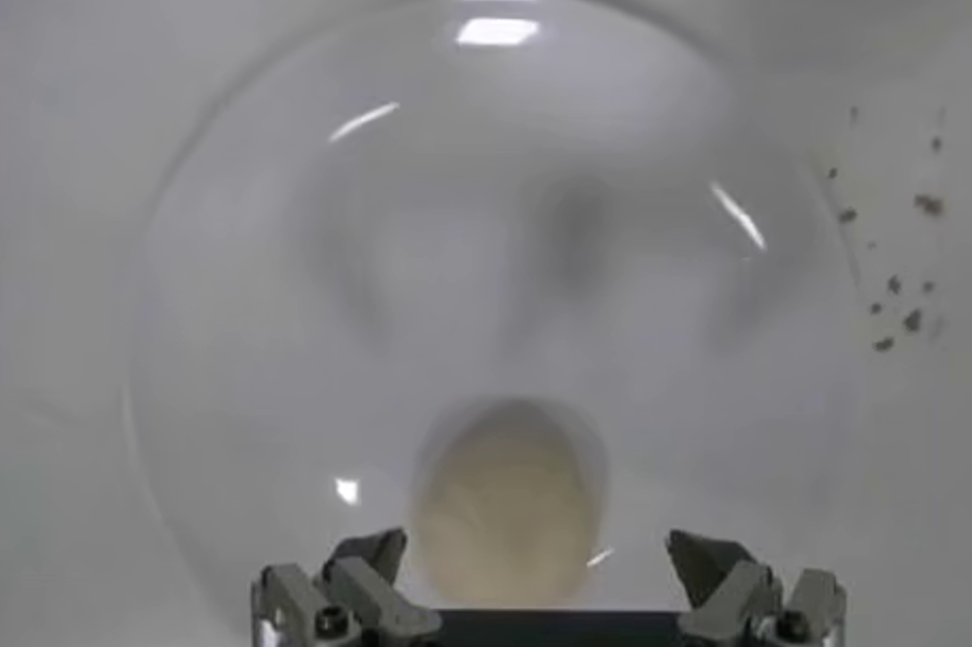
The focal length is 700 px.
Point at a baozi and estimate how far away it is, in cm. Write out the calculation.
Location: (503, 501)
Endpoints: (413, 504), (600, 504)
Size in the image = 600 − 413 = 187 px
Actual size ≈ 8.5 cm
Depth = focal length × actual size / size in the image = 700 × 8.5 / 187 = 31.8 cm
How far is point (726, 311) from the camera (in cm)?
31.8
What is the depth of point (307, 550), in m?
0.309
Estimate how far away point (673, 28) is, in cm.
31.6
